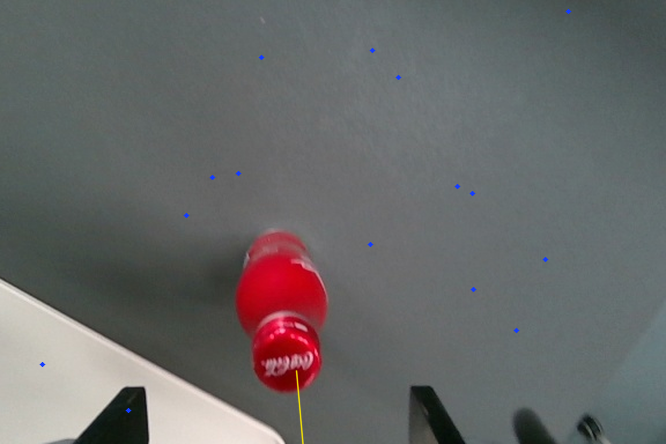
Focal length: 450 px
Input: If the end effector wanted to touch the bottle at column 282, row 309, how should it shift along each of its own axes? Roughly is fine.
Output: Right 0 cm, then up 2 cm, then forward 4 cm
